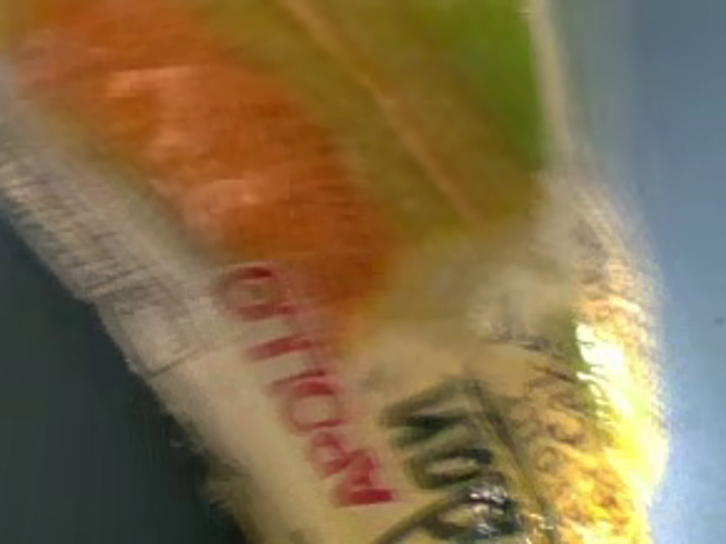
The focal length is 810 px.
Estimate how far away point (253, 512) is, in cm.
8.2
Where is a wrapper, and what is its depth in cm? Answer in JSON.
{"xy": [255, 118], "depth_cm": 8.2}
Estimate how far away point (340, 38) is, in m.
0.085
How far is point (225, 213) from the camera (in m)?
0.080
